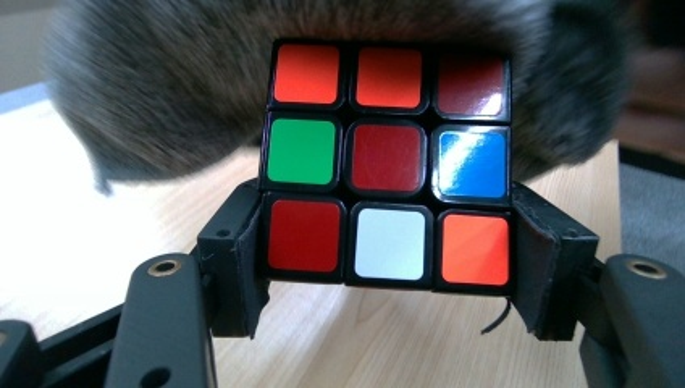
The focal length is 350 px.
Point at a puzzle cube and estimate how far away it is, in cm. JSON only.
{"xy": [388, 162], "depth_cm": 8.5}
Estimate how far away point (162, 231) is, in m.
0.25
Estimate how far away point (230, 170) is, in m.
0.31
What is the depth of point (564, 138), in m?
0.11
